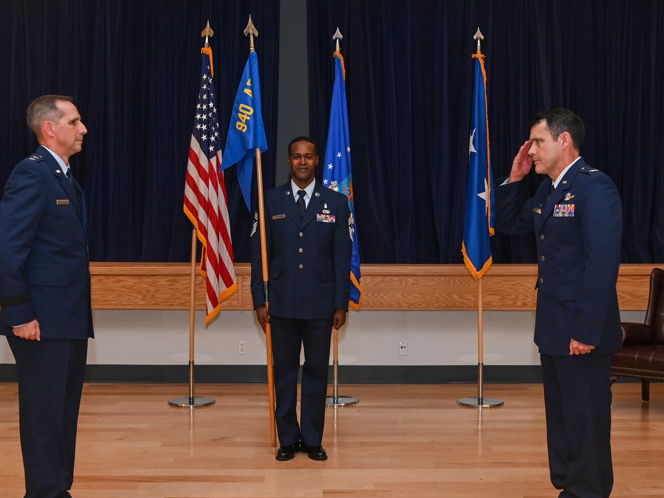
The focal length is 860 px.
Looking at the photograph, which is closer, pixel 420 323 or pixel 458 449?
pixel 458 449

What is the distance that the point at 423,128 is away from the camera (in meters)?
6.95

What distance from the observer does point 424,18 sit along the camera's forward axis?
694cm

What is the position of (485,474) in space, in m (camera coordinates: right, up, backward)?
(0.75, -1.10, -4.18)

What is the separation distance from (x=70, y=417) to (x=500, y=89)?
473cm

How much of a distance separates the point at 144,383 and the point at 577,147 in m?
4.39

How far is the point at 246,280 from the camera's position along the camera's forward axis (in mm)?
6360

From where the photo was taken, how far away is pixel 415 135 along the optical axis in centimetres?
696

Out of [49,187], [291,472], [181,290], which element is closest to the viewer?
[49,187]

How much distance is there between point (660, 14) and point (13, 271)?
5.77 m

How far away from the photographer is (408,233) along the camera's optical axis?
6.89 meters

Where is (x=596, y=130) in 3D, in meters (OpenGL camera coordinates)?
(2.13, 0.95, -6.98)

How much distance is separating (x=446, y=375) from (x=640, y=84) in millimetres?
2797

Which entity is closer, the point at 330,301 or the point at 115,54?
the point at 330,301

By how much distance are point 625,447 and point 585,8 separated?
12.3 ft

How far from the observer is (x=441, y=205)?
6.89 meters

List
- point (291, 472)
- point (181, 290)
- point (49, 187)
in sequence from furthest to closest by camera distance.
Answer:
point (181, 290) → point (291, 472) → point (49, 187)

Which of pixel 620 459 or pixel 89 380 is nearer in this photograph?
pixel 620 459

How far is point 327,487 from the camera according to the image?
3.96 meters

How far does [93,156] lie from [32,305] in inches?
154

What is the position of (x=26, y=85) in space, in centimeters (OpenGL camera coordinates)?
(-244, 131, -682)

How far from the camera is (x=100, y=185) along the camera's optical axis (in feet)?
22.4

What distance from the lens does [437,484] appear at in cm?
400
